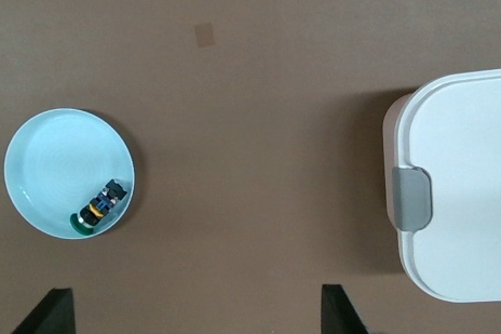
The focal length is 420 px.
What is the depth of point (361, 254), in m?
0.585
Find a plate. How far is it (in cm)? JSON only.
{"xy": [66, 152], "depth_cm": 59.0}
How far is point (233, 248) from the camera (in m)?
0.595
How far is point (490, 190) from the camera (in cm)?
41.2
